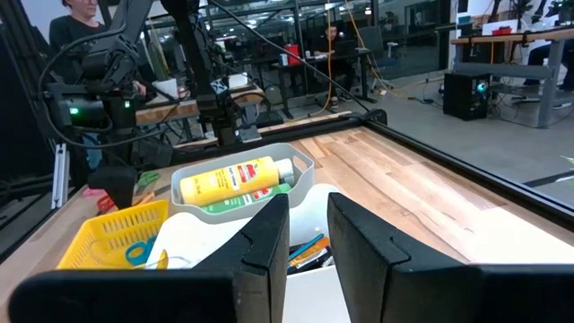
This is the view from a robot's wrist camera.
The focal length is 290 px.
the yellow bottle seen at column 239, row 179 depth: 16 inches
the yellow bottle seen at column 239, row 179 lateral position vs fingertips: left 3 inches
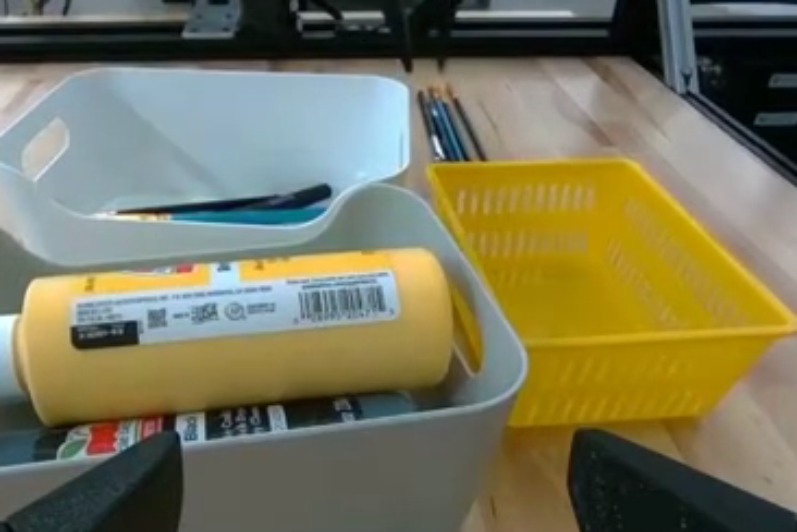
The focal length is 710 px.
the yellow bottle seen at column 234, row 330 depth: 9 inches
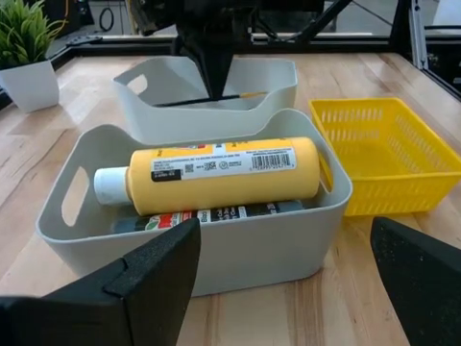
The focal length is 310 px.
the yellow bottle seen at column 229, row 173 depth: 9 inches
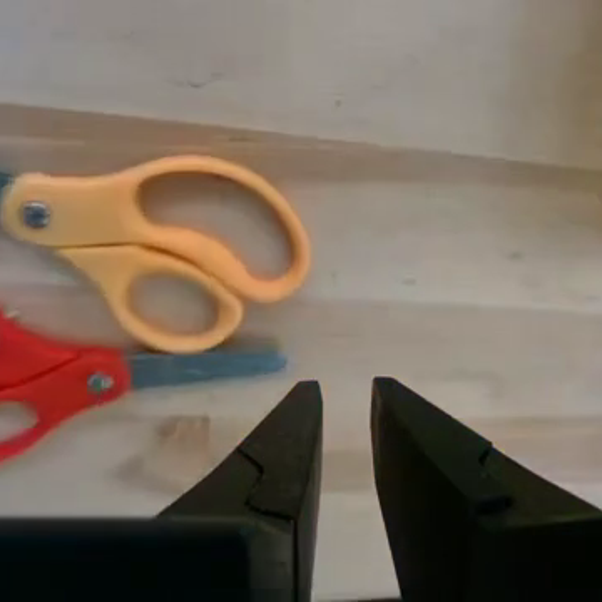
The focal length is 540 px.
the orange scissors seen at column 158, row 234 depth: 6 inches
